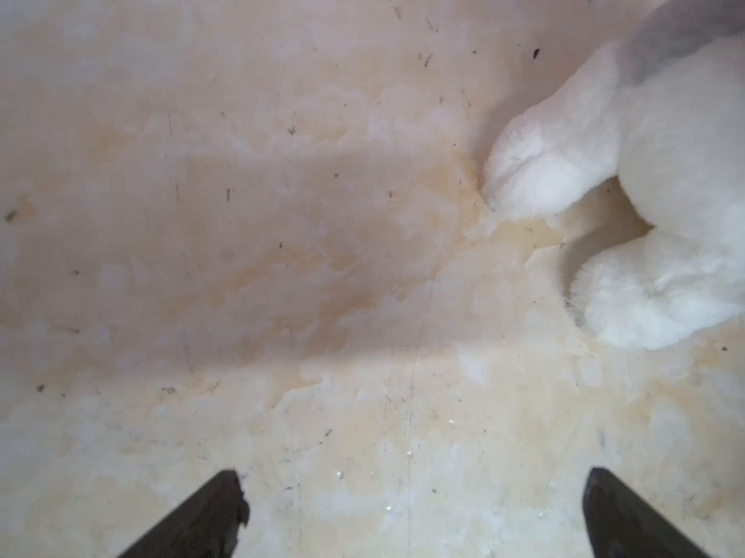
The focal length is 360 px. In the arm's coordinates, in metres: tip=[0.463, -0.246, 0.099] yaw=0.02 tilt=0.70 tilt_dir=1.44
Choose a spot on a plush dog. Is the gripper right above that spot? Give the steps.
Plush dog: pixel (742, 112)
Going straight down, the gripper lands at: (388, 435)
Offset right in the picture ≈ 0.096 m
Offset up in the picture ≈ 0.097 m
Picture right, in the arm's axes = (cos(yaw), sin(yaw)) = (cos(0.02), sin(0.02)) = (1.000, 0.020)
Picture up, in the arm's axes = (-sin(yaw), cos(yaw)) = (-0.020, 1.000)
Move = offset right * picture right + offset up * picture up = 0.096 * (1.000, 0.020) + 0.097 * (-0.020, 1.000) = (0.094, 0.099) m
Target = tip + move = (0.463, -0.246) + (0.094, 0.099) = (0.557, -0.147) m
Distance to move = sqrt(0.094^2 + 0.099^2) = 0.137 m
Lined up (within 0.02 m)? 0.137 >= 0.02, so no
